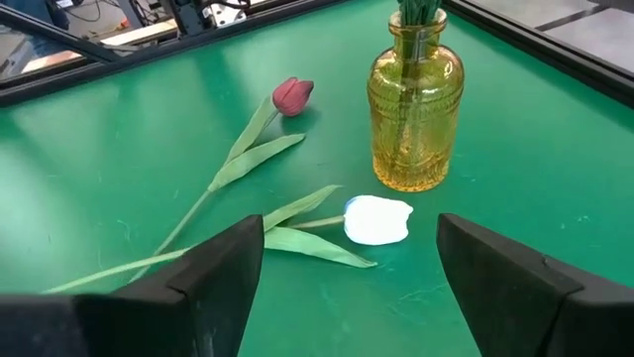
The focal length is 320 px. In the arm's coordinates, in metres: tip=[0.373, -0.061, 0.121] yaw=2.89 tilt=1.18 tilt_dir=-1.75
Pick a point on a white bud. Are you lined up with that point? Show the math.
White bud: pixel (378, 218)
Spot straight below the gripper: (366, 351)
Offset right in the picture ≈ 0.018 m
Offset up in the picture ≈ 0.077 m
Picture right, in the arm's axes = (cos(yaw), sin(yaw)) = (cos(2.89), sin(2.89)) = (-0.969, 0.249)
Picture up, in the arm's axes = (-sin(yaw), cos(yaw)) = (-0.249, -0.969)
Move = offset right × picture right + offset up × picture up = 0.018 × (-0.969, 0.249) + 0.077 × (-0.249, -0.969) = (-0.037, -0.070) m
Target = tip + move = (0.373, -0.061) + (-0.037, -0.070) = (0.336, -0.131) m
Distance to move = √((-0.037)² + (-0.070)²) = 0.079 m
Lined up (within 0.02 m)? 0.079 ≥ 0.02, so no
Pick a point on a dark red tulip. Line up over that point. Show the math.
Dark red tulip: pixel (292, 95)
Spot straight below the gripper: (366, 351)
Offset right in the picture ≈ -0.047 m
Offset up in the picture ≈ 0.235 m
Picture right, in the arm's axes = (cos(yaw), sin(yaw)) = (cos(2.89), sin(2.89)) = (-0.969, 0.249)
Picture up, in the arm's axes = (-sin(yaw), cos(yaw)) = (-0.249, -0.969)
Move = offset right × picture right + offset up × picture up = -0.047 × (-0.969, 0.249) + 0.235 × (-0.249, -0.969) = (-0.013, -0.239) m
Target = tip + move = (0.373, -0.061) + (-0.013, -0.239) = (0.360, -0.300) m
Distance to move = √((-0.013)² + (-0.239)²) = 0.239 m
Lined up to begin with (within 0.02 m)? 0.239 ≥ 0.02, so no
